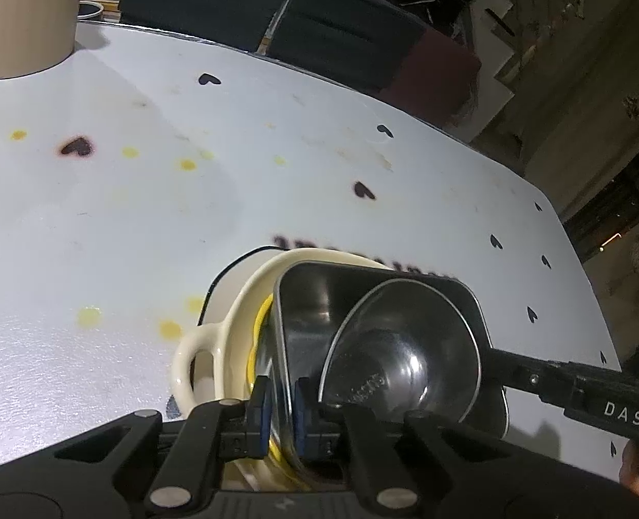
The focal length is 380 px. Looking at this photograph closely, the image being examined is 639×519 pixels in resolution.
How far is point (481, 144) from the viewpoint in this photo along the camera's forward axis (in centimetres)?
252.0

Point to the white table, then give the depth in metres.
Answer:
[79,230], 0.231 metres

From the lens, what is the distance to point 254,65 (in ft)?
1.57

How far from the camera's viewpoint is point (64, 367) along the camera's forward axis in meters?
0.18

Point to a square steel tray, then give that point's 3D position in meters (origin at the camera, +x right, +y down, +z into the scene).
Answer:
(311,312), at (-0.004, 0.028, 0.202)

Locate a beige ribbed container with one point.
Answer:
(20, 9)

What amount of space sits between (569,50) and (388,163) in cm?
251.0

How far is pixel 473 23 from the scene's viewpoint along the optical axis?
1689mm

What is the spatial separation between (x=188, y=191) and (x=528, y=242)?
0.54 metres

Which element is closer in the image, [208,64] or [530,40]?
[208,64]

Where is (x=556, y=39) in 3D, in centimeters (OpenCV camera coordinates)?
(154.3, -144.7, 184.0)

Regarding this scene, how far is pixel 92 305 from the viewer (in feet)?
0.68

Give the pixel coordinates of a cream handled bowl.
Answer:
[239, 345]

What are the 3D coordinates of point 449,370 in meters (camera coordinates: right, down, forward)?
(0.075, 0.062, 0.206)

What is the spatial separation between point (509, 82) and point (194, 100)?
232.5 cm

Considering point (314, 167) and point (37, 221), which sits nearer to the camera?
point (37, 221)

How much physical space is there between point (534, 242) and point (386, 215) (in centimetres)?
36.4

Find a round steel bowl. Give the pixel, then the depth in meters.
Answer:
(408, 358), 0.212 meters

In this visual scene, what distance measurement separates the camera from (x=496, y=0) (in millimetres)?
1554

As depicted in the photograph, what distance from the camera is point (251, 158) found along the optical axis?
359 mm

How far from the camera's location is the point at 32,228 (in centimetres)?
21.2

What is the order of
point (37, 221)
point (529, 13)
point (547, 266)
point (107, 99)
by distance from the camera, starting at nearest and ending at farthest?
point (37, 221), point (107, 99), point (547, 266), point (529, 13)
